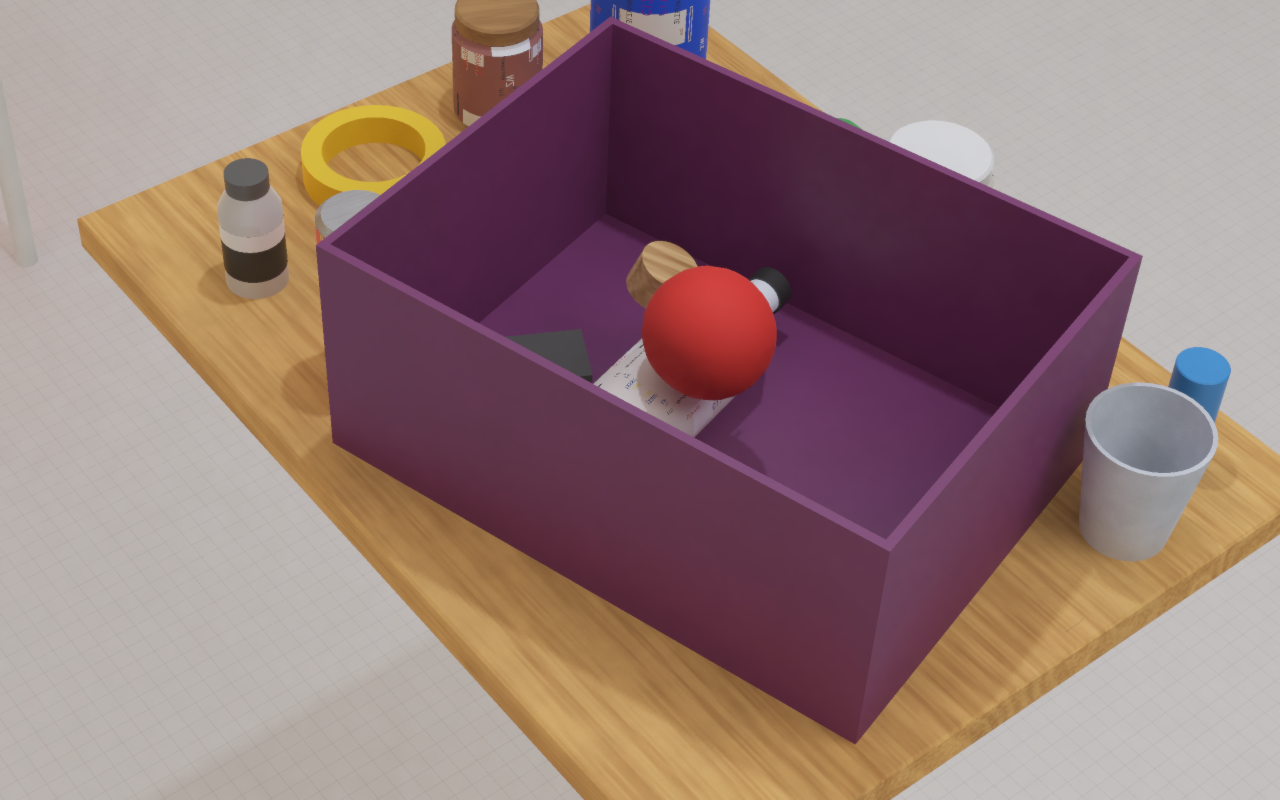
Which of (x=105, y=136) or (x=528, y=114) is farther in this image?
(x=105, y=136)

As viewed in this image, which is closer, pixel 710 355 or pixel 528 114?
pixel 710 355

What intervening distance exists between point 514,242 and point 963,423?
328 mm

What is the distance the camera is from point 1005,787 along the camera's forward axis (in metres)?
2.401

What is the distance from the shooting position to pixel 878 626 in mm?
1212

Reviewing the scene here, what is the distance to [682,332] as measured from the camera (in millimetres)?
1333

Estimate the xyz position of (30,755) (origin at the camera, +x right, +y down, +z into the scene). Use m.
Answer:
(-0.657, 0.383, 2.381)

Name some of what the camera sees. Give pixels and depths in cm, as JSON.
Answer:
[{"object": "cup", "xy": [1144, 441], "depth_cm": 140.1}]

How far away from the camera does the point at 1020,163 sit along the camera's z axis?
3.173 meters

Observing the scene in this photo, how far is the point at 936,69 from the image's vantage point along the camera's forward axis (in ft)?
10.914

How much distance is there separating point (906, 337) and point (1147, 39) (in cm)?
206.2

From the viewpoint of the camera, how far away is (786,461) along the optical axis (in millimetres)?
1440

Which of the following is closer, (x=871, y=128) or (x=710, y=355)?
(x=710, y=355)

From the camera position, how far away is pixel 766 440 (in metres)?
1.453

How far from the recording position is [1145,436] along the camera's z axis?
4.590 feet

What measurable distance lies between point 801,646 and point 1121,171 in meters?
2.054

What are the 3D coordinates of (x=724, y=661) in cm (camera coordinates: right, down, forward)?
(5.0, 15.6, 131.6)

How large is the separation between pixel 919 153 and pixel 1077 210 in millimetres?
1718
